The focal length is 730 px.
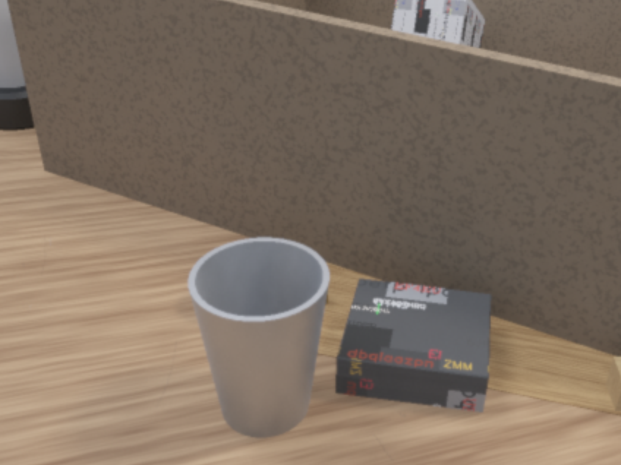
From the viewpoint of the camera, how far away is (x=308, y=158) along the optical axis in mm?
479

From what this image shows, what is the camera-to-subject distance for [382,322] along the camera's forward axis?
0.419 m

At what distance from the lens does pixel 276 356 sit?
1.145 ft

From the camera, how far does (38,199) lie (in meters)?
0.588

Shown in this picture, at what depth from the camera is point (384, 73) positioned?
1.374 ft

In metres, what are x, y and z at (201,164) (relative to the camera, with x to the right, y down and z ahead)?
(-0.075, -0.048, 0.530)

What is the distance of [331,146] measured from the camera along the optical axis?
464 mm

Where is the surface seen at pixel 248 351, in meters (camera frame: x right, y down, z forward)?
(-0.028, 0.055, 0.346)

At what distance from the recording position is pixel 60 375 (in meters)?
0.431

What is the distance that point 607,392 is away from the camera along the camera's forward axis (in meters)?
0.405

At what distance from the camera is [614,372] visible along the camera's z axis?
1.304 ft
